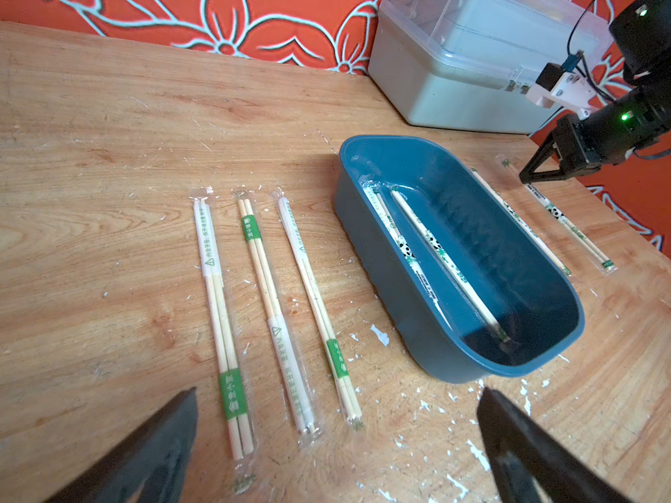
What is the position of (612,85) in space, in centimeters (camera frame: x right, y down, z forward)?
(59.4, -33.3, 59.5)

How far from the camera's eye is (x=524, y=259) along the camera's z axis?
0.282 metres

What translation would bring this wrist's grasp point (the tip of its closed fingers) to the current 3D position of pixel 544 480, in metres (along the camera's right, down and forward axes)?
(0.046, -0.001, -0.034)

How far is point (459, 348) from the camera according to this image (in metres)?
0.179

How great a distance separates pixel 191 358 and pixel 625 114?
1.636 ft

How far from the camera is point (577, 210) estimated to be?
503 millimetres

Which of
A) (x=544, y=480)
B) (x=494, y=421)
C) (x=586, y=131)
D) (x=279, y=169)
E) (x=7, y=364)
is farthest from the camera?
(x=586, y=131)

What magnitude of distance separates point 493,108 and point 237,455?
2.059 ft

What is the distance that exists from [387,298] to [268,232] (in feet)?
0.409

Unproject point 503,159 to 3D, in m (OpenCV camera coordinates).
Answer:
(0.319, -0.163, 0.531)

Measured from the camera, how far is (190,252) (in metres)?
0.234

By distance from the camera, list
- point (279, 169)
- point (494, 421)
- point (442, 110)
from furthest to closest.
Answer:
point (442, 110) → point (279, 169) → point (494, 421)

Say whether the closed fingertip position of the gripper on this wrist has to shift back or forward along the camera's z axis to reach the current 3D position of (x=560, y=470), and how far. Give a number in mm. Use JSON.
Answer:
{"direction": "back", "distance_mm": 34}

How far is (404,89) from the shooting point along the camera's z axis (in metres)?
0.490

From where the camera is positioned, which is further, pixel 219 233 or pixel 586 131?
pixel 586 131

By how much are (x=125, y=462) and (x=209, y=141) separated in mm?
314

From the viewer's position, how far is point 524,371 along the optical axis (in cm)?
17.6

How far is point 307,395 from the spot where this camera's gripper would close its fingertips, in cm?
11.3

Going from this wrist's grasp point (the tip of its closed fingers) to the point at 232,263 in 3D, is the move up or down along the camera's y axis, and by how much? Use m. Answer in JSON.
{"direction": "up", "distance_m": 0.039}

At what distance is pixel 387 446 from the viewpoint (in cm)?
19.5

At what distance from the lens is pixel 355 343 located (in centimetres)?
23.1

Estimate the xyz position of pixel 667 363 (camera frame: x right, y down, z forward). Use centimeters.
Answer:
(39.0, 12.3, 33.4)

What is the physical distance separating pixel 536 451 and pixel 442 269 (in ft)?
0.817

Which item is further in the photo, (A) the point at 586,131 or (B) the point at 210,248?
(A) the point at 586,131

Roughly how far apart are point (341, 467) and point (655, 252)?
2.181 feet

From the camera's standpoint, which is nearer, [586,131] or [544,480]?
[544,480]

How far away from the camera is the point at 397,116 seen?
0.507 metres
